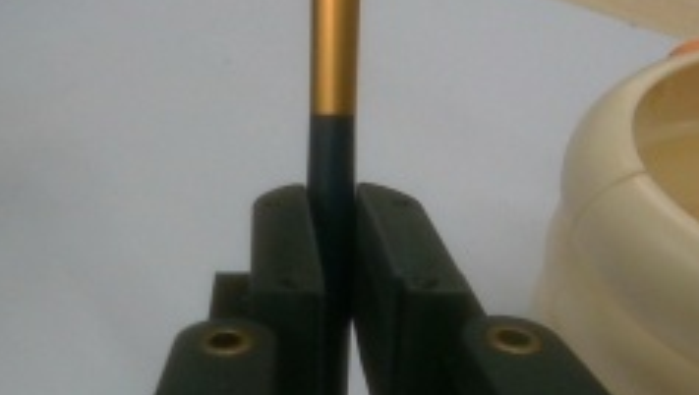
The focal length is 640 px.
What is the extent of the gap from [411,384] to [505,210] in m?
0.218

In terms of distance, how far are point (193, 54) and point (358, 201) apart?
1.058ft

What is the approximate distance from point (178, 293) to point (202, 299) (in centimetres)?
1.1

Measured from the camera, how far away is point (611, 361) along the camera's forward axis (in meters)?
0.181

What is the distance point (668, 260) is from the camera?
15.1cm

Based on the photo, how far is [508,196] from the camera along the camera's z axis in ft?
0.957

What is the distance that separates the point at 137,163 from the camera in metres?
0.322

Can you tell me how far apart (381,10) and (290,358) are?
0.354m

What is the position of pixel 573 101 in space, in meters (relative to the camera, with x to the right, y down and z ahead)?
(0.109, -0.047, 0.330)

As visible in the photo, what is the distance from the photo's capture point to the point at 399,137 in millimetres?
322

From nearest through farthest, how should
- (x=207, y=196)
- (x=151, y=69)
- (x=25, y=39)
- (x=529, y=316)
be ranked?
(x=529, y=316)
(x=207, y=196)
(x=151, y=69)
(x=25, y=39)

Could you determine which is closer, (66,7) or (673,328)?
(673,328)

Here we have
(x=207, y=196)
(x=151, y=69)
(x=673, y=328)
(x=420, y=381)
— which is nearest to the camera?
(x=420, y=381)

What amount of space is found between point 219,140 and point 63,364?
136 millimetres

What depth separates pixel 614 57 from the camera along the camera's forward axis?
0.352 meters

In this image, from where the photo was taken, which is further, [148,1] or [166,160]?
[148,1]

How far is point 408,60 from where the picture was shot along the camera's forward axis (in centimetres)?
36.3

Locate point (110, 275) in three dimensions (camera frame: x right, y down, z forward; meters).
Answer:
(-0.106, 0.035, 0.274)

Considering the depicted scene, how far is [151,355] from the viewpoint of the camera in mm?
247

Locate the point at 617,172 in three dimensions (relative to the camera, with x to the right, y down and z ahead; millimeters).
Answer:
(64, -6, 163)

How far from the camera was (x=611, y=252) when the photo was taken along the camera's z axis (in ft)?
0.535

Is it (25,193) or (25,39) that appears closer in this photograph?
(25,193)
